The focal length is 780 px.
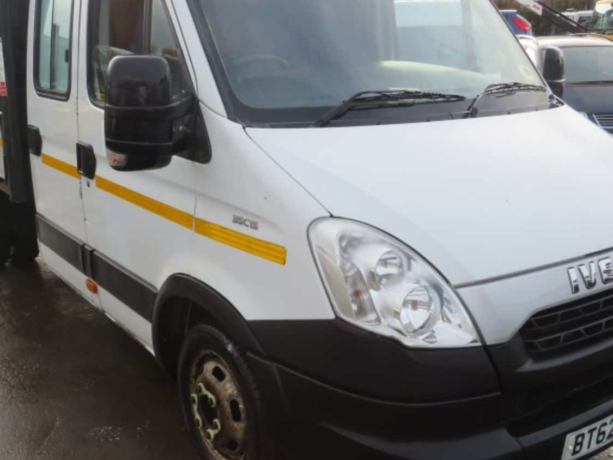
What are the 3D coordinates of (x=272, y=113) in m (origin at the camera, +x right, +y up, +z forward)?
(-0.13, 0.44, 2.95)

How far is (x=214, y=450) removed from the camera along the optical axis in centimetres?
329

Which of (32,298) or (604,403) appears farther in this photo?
(32,298)

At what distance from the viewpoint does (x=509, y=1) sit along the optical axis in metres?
29.0

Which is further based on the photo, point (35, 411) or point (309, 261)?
point (35, 411)

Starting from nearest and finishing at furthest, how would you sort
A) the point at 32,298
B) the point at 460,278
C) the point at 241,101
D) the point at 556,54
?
the point at 460,278 < the point at 241,101 < the point at 556,54 < the point at 32,298

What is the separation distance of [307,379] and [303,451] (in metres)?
0.30

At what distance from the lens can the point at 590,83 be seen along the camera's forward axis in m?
10.7

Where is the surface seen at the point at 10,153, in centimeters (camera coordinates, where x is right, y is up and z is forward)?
(-185, 48, 492)

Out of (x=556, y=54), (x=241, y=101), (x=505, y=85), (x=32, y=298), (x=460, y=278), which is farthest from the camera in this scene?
(x=32, y=298)

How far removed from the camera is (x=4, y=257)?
6494 millimetres

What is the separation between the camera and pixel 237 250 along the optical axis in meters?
2.86

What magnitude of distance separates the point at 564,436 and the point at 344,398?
0.76 meters

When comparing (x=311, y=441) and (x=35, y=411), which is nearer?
(x=311, y=441)

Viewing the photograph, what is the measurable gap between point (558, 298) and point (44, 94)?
3.05 metres

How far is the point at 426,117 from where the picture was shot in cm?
317

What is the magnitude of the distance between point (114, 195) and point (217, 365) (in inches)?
42.9

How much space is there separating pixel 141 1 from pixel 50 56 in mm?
1065

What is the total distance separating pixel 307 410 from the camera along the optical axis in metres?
2.64

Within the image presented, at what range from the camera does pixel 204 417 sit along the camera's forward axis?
3.30 meters

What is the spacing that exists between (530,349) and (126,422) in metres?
2.27

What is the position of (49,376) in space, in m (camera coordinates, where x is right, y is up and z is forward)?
(-1.49, -0.85, 4.57)

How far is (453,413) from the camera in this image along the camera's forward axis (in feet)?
8.05
